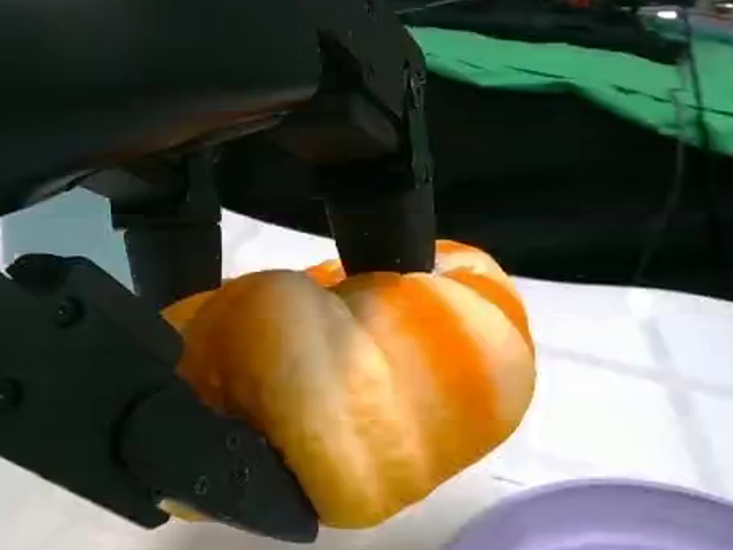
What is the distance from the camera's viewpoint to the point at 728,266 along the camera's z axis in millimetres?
619

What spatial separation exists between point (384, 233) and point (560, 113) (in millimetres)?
509

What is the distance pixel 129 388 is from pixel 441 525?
17.9cm

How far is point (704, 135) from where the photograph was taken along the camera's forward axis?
0.577 meters

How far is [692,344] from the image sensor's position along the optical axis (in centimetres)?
38.8

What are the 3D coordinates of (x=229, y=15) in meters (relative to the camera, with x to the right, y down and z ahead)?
(-0.016, -0.031, 0.073)

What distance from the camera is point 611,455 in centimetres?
28.7

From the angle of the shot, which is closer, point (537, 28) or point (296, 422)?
point (296, 422)

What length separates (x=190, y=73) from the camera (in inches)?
2.72

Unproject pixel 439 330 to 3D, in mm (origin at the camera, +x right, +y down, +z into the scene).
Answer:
(14, 11, 122)

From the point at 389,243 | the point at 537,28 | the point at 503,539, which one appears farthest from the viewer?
the point at 537,28

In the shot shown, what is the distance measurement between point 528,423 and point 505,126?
0.377 m

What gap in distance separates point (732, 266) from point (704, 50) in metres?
0.481

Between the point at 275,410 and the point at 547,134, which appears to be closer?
the point at 275,410

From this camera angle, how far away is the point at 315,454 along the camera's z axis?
108 mm

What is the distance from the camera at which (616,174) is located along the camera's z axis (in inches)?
23.75

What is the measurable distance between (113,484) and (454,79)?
56.4 cm

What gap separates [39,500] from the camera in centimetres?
21.4

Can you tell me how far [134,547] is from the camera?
0.205 meters

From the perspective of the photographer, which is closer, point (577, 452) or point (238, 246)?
point (577, 452)

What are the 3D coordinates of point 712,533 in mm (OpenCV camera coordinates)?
(120, 90, 225)

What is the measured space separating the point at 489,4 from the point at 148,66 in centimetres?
92.3

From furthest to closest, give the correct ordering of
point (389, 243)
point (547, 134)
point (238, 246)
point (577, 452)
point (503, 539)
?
point (547, 134) → point (238, 246) → point (577, 452) → point (503, 539) → point (389, 243)
